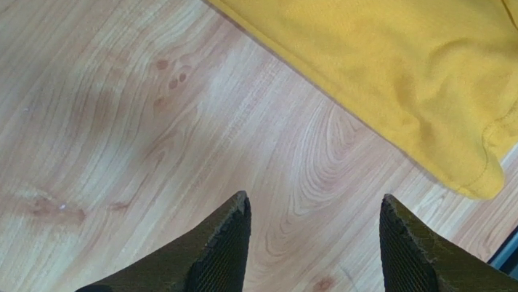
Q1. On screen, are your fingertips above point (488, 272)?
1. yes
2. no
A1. 1

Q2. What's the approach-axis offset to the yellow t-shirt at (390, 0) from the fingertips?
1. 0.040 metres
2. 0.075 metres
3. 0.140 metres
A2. 3

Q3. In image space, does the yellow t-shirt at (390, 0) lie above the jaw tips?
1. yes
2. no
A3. 1

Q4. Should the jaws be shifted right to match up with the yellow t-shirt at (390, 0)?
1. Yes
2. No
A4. 1

